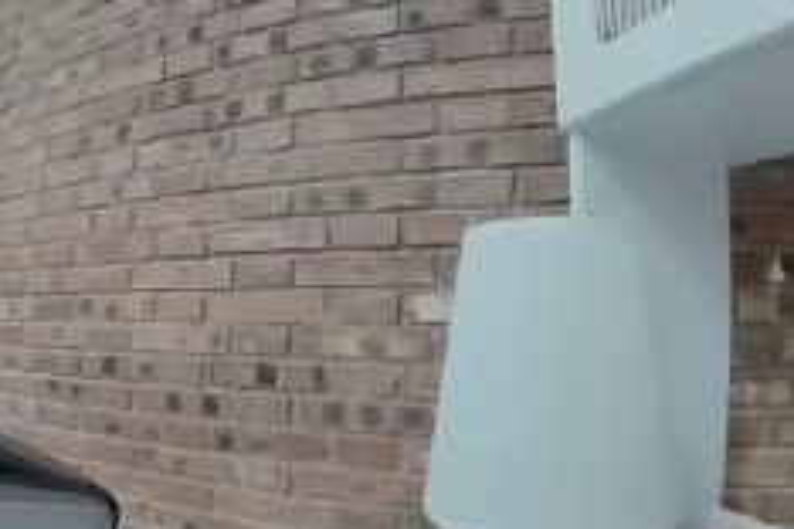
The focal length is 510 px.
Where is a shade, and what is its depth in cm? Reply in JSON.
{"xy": [554, 442], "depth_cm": 25.5}
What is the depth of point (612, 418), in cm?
25.7
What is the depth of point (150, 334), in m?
0.893
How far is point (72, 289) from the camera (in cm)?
94.5
